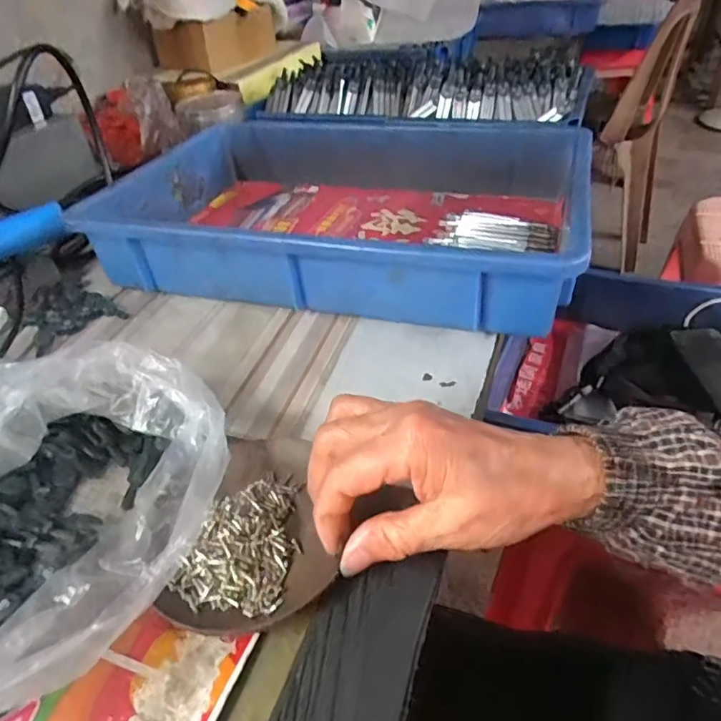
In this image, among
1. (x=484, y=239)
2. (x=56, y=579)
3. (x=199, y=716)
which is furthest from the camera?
(x=484, y=239)

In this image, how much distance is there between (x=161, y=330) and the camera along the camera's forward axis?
0.478 m

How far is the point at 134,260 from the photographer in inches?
19.30

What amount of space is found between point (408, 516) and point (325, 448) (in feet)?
0.168

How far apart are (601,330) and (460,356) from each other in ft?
1.110

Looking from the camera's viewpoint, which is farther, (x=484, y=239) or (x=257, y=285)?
(x=484, y=239)

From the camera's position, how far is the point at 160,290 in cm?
51.7

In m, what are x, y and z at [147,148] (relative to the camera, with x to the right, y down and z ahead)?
(-0.273, -0.272, 0.713)

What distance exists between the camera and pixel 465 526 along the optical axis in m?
0.242

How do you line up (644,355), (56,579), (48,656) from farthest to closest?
(644,355), (56,579), (48,656)

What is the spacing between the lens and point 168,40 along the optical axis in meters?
0.821

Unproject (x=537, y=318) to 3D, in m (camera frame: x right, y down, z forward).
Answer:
(0.130, -0.031, 0.408)

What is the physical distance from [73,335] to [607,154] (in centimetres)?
140.6

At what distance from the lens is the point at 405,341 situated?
0.438 m

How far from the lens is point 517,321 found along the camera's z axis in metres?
0.416

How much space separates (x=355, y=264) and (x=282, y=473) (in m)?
0.173

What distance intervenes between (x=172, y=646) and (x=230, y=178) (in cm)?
57.5

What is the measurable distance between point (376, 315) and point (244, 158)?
0.354 meters

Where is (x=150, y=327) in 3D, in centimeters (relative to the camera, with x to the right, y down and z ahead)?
(-18.2, -2.9, 48.3)

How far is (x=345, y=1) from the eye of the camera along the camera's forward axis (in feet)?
3.489

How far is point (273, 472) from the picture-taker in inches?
12.77

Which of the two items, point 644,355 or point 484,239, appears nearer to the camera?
point 484,239

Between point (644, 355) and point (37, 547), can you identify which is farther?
point (644, 355)
